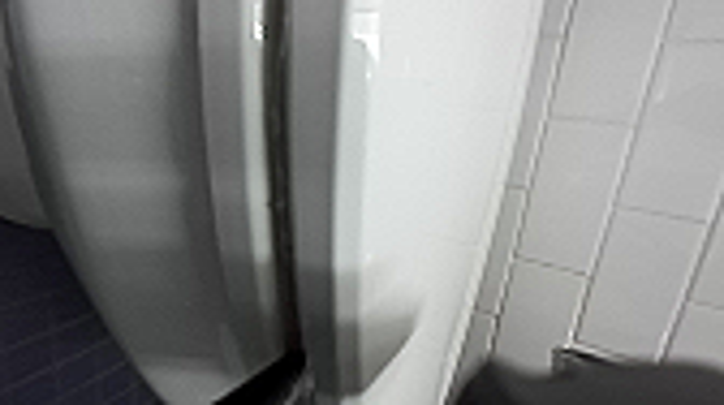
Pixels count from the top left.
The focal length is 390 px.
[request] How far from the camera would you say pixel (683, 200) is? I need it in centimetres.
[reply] 43.0
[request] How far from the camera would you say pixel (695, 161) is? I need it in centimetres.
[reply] 41.9
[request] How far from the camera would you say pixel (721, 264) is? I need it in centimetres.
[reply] 42.2
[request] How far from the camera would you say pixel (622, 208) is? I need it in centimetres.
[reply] 45.9
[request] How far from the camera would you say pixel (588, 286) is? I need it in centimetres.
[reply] 48.6
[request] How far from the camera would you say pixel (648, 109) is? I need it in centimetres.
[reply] 43.4
